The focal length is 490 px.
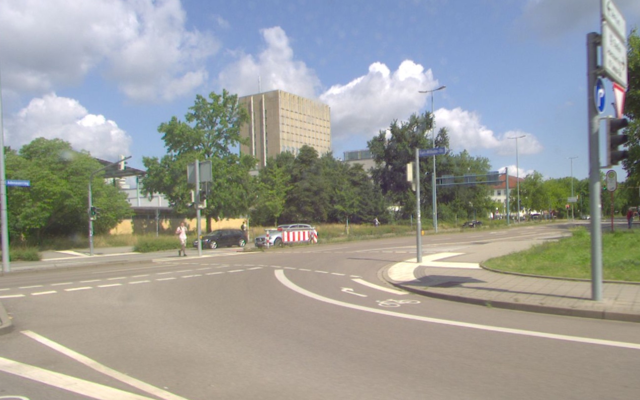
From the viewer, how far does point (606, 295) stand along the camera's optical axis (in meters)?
8.81

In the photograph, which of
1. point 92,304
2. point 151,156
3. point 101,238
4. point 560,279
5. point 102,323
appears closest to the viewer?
point 102,323

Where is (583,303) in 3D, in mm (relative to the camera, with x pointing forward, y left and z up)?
(8168, -4638, -1743)

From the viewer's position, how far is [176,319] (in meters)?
8.30

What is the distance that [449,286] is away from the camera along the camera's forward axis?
10.8m

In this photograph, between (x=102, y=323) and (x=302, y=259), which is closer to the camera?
(x=102, y=323)

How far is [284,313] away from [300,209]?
59419mm

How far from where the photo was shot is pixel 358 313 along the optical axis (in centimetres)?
852

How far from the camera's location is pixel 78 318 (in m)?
8.61

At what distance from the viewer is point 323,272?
1427cm

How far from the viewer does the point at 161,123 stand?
50496 millimetres

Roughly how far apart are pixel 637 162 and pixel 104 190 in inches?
2238

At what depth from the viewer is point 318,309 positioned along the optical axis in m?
8.90

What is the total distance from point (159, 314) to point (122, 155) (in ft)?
82.7

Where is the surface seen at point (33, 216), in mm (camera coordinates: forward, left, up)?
(35938, 19315, -1146)

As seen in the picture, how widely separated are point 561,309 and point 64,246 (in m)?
39.5

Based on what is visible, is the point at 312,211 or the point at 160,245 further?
the point at 312,211

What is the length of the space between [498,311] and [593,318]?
1550 mm

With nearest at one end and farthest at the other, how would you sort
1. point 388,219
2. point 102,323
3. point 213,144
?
1. point 102,323
2. point 213,144
3. point 388,219

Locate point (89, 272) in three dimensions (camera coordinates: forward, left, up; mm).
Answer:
(17157, 7563, -2334)

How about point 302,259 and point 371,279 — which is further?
point 302,259

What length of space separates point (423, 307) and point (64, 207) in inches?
1472

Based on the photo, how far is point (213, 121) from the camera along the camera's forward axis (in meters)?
55.9
